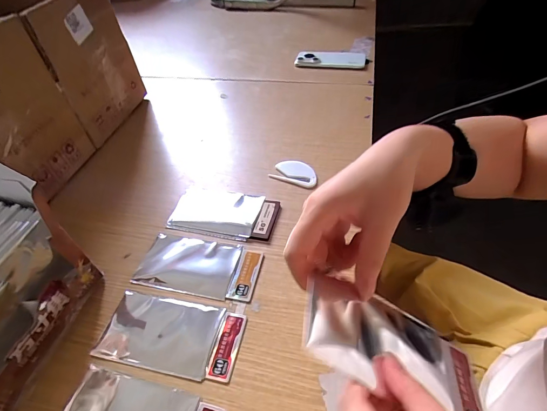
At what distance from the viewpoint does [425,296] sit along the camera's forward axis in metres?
0.517

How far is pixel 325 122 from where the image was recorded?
0.576 meters

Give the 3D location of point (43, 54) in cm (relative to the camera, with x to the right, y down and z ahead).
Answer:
(-31.9, -21.0, 44.3)

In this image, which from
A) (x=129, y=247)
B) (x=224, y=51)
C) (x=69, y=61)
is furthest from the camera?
(x=224, y=51)

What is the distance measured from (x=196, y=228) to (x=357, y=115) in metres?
0.363

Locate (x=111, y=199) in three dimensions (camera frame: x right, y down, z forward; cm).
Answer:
(-24.4, -0.8, 48.0)

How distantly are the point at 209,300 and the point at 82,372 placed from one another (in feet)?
0.446

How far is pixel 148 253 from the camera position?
40.6 centimetres

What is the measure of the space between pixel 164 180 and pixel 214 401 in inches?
13.00

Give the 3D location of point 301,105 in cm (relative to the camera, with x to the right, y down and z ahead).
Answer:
(5.4, -19.4, 62.0)

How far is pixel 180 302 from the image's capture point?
0.360m

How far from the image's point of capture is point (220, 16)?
106.4 centimetres

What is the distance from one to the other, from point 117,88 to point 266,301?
49.1cm

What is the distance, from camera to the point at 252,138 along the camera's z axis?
1.846ft

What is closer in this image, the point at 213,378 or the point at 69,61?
the point at 213,378

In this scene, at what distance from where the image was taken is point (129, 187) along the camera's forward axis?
496mm

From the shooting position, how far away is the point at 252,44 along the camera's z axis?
853 mm

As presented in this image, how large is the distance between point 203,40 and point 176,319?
2.610ft

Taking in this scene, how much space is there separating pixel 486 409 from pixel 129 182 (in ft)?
1.757

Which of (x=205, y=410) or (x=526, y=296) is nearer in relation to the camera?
(x=205, y=410)

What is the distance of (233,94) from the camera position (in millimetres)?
679

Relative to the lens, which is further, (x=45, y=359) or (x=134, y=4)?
(x=134, y=4)

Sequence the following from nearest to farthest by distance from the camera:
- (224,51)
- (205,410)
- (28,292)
(205,410)
(28,292)
(224,51)
